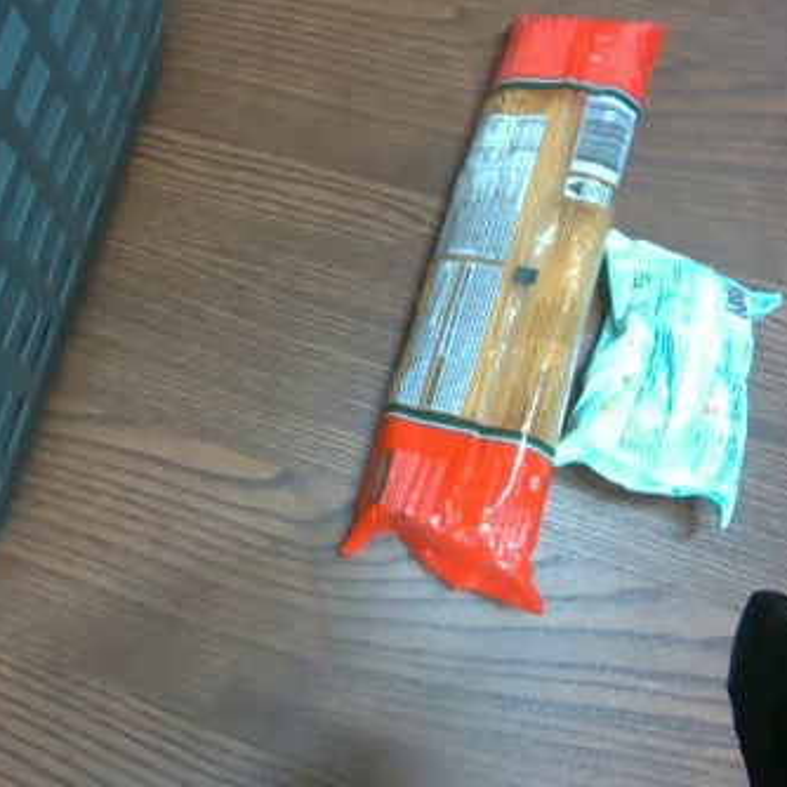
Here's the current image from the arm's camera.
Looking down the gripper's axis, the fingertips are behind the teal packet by 217 millimetres.
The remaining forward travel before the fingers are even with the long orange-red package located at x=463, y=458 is 207 millimetres.
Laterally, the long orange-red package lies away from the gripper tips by 63 millimetres to the right.
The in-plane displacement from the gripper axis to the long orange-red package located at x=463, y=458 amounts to 63 millimetres to the right and 109 millimetres down.
